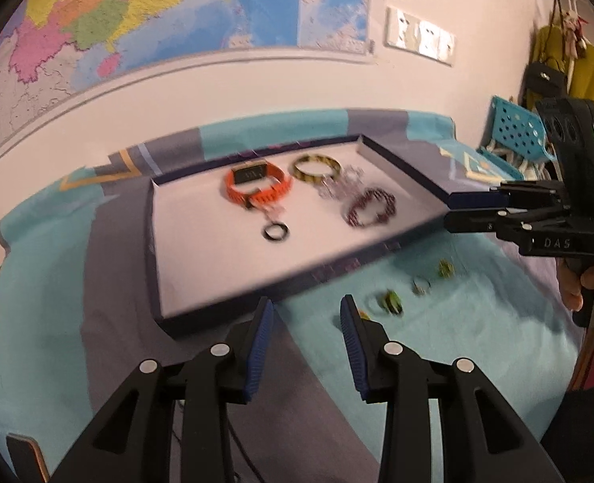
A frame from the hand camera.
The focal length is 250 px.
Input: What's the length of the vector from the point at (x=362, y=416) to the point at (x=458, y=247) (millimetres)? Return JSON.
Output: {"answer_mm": 194}
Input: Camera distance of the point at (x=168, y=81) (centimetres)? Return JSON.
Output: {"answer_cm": 24.8}
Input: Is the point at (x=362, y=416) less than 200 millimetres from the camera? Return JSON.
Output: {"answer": true}
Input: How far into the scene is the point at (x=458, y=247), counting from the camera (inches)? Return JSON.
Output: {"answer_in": 8.6}
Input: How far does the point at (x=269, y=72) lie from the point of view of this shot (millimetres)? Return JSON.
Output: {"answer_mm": 303}
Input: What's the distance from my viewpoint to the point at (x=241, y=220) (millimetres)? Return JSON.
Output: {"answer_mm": 233}
